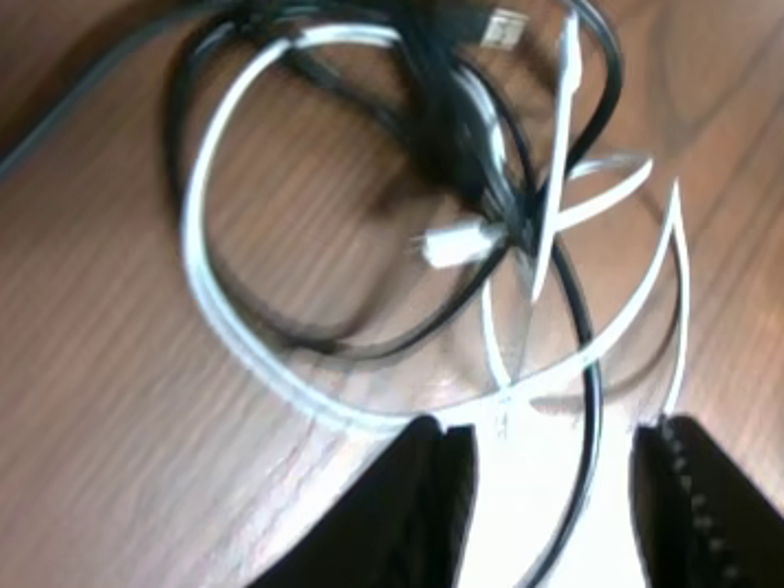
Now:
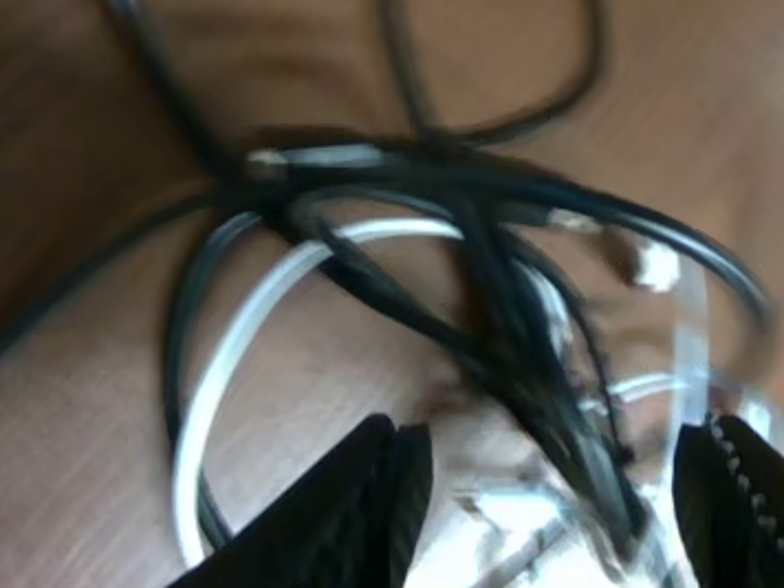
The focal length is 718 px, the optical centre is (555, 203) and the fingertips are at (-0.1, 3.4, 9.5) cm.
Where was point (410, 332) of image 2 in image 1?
[365, 124]
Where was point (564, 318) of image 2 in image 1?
[493, 113]
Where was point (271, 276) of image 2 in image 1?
[246, 70]
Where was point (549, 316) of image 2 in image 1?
[478, 107]
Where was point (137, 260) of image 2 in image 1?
[139, 63]
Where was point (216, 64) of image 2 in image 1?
out of view
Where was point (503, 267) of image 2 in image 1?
[430, 56]
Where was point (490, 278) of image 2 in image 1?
[422, 69]
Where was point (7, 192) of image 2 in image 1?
[28, 9]
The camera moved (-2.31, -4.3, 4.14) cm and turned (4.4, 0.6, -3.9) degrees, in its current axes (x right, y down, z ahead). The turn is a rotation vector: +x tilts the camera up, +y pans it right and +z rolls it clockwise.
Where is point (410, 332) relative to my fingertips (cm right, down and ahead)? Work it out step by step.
Match in image 1: (365, 124)
Lens distortion: small
With the camera's turn undone = (365, 124) rotated by (-4.4, -0.6, 3.9) degrees = (362, 166)
Shift in y = 166 - 332 = -166 px
Pixels from centre = 166 - 203 = -37 px
Depth = (focal length × move down - pixels from centre × move ahead) / shift = (718 × (-4.3) - (-37) × 4.14) / (-166) = (-3087.4 - (-153.18)) / (-166) = -2934.22 / (-166) = 17.7 cm
Right of the camera = (x - centre x) × depth / focal length = (410 - 555) × 17.7 / 718 = -3.6 cm
Down from the camera = (y - centre y) × depth / focal length = (332 - 203) × 17.7 / 718 = 3.2 cm
From the fingertips = (right, down, depth) - fingertips = (-3.6, 3.2, 17.7) - (-0.1, 3.4, 9.5) = (-3.5, -0.2, 8.2) cm
If I closed now, would that point be between the fingertips? no
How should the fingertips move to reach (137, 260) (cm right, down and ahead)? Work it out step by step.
Match in image 1: (139, 63)
Lens distortion: small
With the camera's turn undone = (139, 63) rotated by (-4.4, -0.6, 3.9) degrees = (143, 91)
Shift in y = 91 - 260 = -169 px
Pixels from centre = 91 - 203 = -112 px
Depth = (focal length × move down - pixels from centre × move ahead) / shift = (718 × (-4.3) - (-112) × 4.14) / (-169) = (-3087.4 - (-463.68)) / (-169) = -2623.72 / (-169) = 15.5 cm
Right of the camera = (x - centre x) × depth / focal length = (137 - 555) × 15.5 / 718 = -9.0 cm
Down from the camera = (y - centre y) × depth / focal length = (260 - 203) × 15.5 / 718 = 1.2 cm
From the fingertips = (right, down, depth) - fingertips = (-9.0, 1.2, 15.5) - (-0.1, 3.4, 9.5) = (-8.9, -2.2, 6.0) cm
If I closed now, would that point be between the fingertips? no
